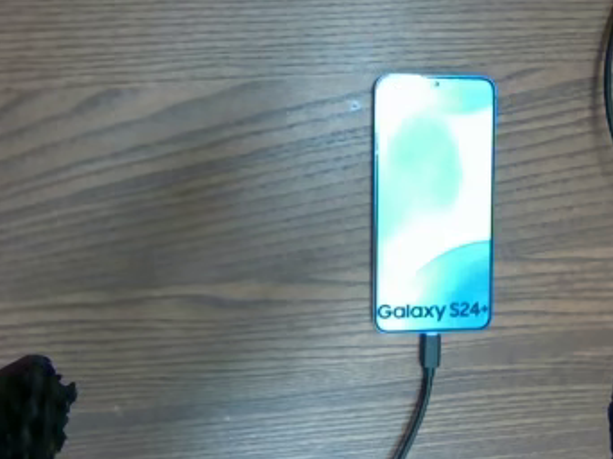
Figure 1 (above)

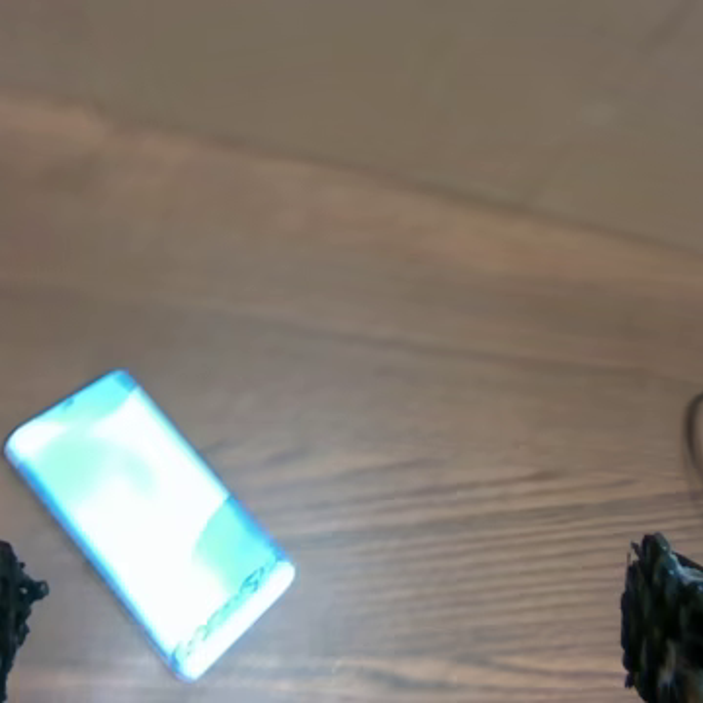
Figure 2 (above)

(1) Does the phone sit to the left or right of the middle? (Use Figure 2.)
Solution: left
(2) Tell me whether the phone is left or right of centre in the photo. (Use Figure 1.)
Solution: right
